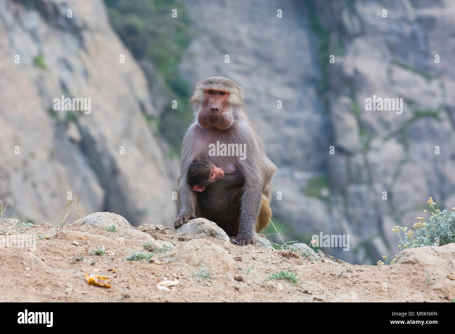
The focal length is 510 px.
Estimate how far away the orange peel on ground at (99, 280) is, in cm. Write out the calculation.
Edges: (85, 279), (110, 282)
Actual size ≈ 15.9 cm
Apparent size = √((110 − 85)² + (282 − 279)²) = 25 px
Depth = focal length × actual size ÷ apparent size = 510 × 15.9 ÷ 25 = 324.4 cm
